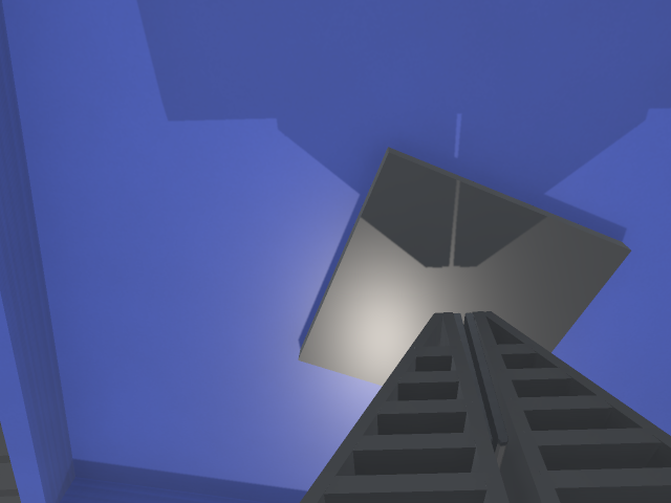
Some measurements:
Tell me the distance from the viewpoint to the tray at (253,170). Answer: 10.6 cm, roughly.
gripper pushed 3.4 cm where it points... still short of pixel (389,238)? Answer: Nope.
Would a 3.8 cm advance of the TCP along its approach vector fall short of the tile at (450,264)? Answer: Nope.
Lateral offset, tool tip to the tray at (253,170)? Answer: I'd say 4.9 cm to the left.
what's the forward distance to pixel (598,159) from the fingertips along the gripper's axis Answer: About 2.5 cm.
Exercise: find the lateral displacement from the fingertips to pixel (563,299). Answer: Should be 3.1 cm to the right.
